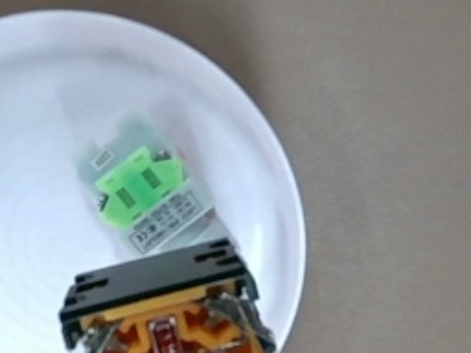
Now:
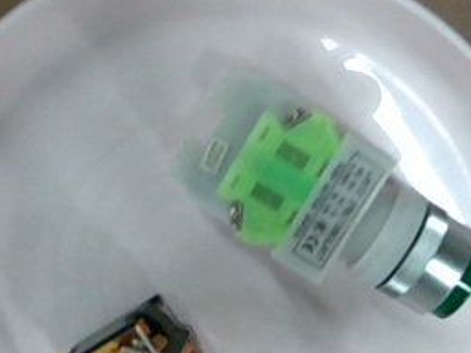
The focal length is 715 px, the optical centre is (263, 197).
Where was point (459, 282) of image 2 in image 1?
hidden
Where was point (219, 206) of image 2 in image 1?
[94, 192]
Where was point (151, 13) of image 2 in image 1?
[97, 52]
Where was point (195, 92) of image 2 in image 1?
[107, 112]
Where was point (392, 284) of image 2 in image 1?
hidden
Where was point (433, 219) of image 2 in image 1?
hidden
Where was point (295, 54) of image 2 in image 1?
[179, 113]
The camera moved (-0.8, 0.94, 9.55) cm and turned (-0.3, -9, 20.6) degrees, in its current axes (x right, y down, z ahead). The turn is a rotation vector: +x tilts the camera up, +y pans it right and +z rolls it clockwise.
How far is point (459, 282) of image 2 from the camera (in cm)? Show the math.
In image 1: hidden, so can't triangulate
Depth ≈ 17.6 cm
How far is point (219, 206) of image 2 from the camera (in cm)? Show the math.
In image 1: (94, 192)
Lens distortion: small
Without the rotation = (94, 192) rotated by (0.3, 9, -20.6) degrees = (215, 227)
Parallax in y = 227 - 206 = 21 px
Pixels from centre = 227 - 197 = 30 px
Depth = (focal length × move down - pixels from centre × move ahead) / parallax = (715 × 0.94 - 30 × 9.55) / 21 = (672.1 - 286.5) / 21 = 385.6 / 21 = 18.4 cm
